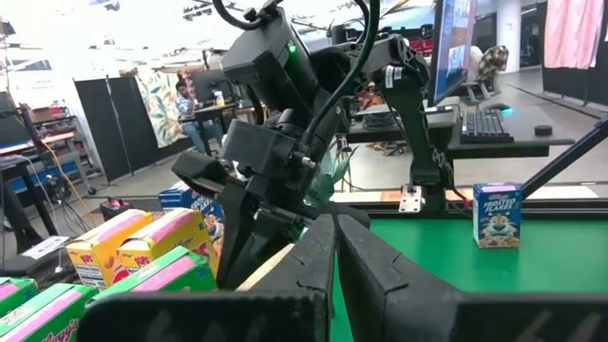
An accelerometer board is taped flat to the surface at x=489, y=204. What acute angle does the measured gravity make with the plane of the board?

5°

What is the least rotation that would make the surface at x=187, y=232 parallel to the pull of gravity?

4°

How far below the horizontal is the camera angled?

21°

